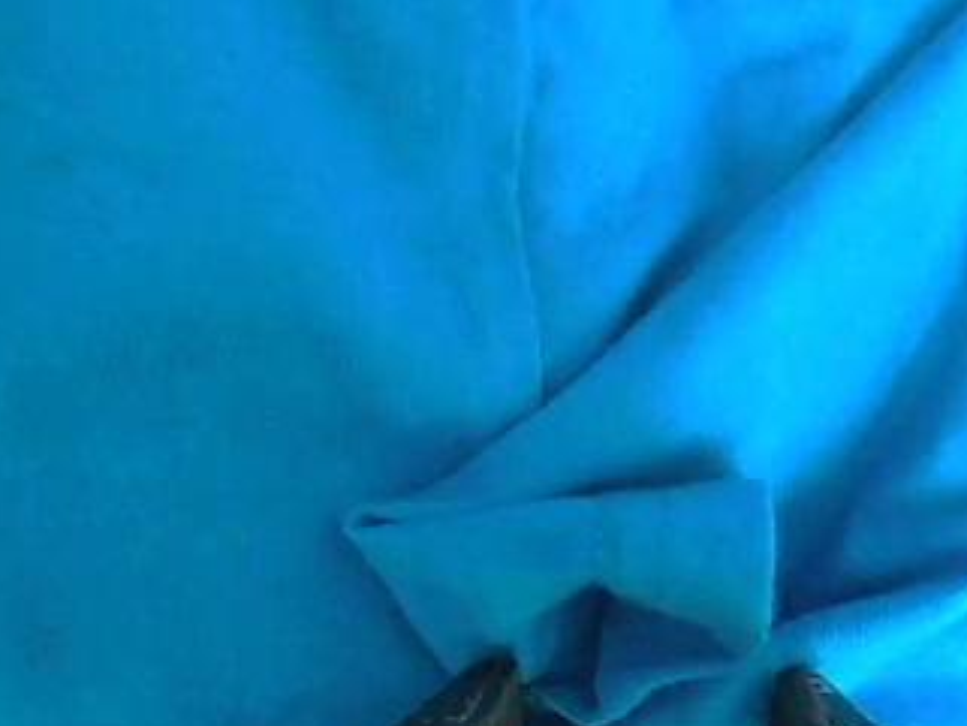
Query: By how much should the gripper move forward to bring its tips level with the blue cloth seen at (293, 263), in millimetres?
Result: 15
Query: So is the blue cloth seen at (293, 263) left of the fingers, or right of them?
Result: left
